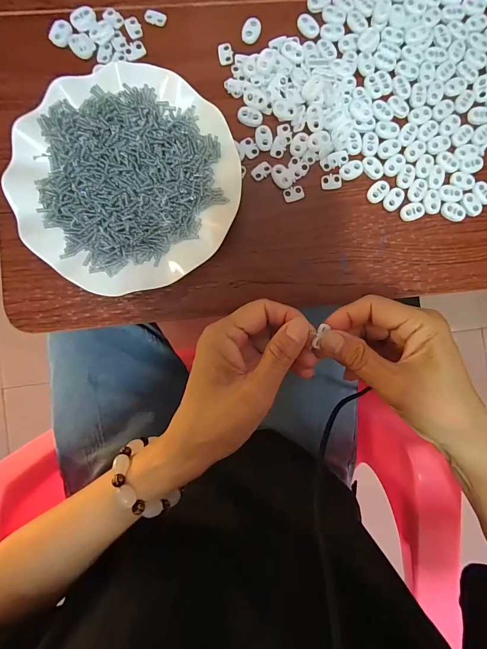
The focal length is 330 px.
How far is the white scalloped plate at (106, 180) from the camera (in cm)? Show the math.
Edge pixels: (1, 178), (242, 178)
True span: about 20.2 cm
Apparent span = 242 - 1 = 241 px
Depth = focal length * true span / apparent span = 330 * 20.2 / 241 = 27.7 cm
